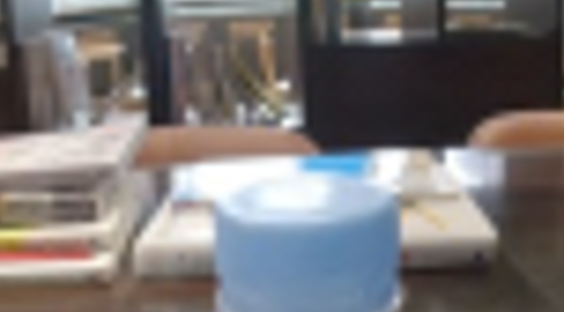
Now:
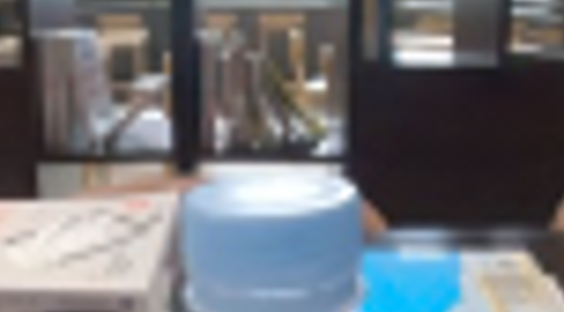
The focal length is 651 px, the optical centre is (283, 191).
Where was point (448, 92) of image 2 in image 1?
[396, 67]
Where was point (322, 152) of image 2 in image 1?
[286, 127]
